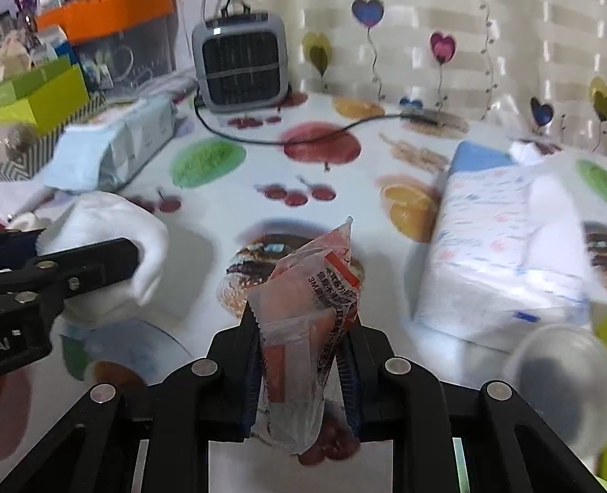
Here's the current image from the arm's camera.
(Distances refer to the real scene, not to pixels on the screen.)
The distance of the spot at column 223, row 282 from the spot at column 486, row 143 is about 33.5 cm.
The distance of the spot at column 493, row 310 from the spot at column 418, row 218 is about 12.4 cm.
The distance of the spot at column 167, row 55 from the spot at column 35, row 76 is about 30.1 cm.
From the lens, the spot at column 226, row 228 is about 26.4 cm away.
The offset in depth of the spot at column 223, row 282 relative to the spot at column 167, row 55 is -35.7 cm.
